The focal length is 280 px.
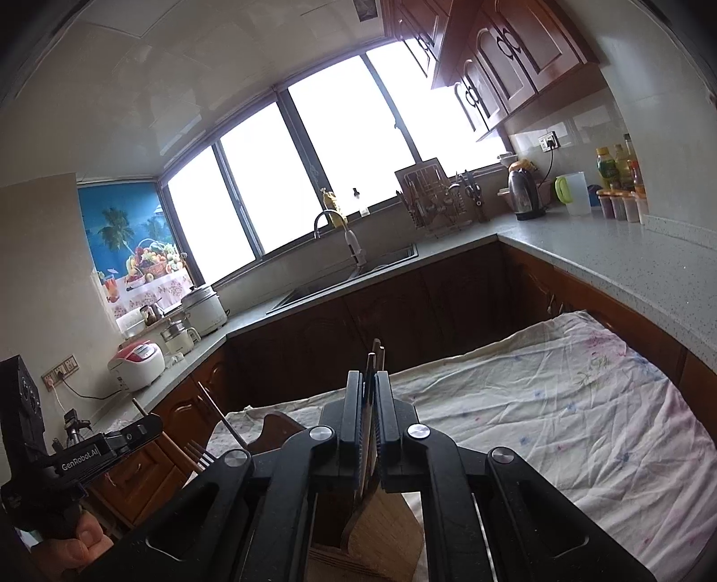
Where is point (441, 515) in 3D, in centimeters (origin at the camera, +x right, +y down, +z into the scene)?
(1.6, 4.3, 4.3)

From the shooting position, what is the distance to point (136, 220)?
61.10 inches

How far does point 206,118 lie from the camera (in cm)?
147.9

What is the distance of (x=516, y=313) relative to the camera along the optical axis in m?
1.078

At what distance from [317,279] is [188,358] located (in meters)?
0.931

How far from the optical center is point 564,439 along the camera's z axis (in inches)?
8.73

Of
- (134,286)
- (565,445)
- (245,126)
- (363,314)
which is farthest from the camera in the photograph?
(245,126)

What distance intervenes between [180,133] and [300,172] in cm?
108.5

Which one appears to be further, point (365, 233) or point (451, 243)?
point (365, 233)

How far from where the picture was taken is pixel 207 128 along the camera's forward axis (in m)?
1.624

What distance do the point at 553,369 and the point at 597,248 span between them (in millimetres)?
404

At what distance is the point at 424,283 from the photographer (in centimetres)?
113.8

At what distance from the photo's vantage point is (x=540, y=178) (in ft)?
3.937

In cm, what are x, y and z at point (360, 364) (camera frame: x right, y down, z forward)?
(-1.8, 27.9, 132.8)

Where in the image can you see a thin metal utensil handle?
[374,354]

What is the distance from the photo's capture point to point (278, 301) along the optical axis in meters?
1.591

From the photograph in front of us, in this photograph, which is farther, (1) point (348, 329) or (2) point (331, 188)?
(2) point (331, 188)

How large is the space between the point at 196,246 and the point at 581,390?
260.4 centimetres
